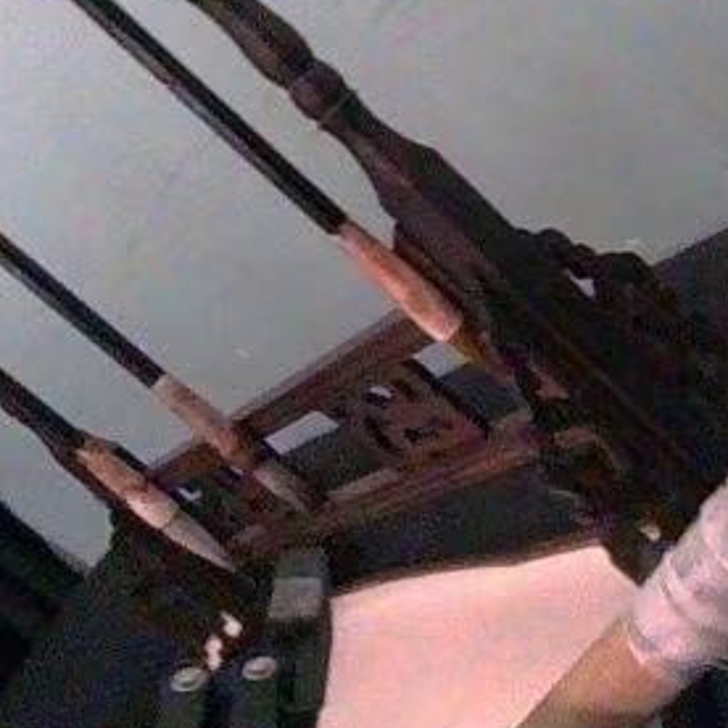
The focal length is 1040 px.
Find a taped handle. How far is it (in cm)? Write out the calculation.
Position in the image: (386, 270)
Endpoints: (344, 224), (454, 334)
Size in the image = √((454 − 344)² + (334 − 224)²) = 156 px
Physical size ≈ 3.8 cm
Depth = focal length × physical size / size in the image = 1040 × 3.8 / 156 = 25.3 cm
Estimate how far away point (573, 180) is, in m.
0.447
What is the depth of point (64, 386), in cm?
80.4
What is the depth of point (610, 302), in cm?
27.1
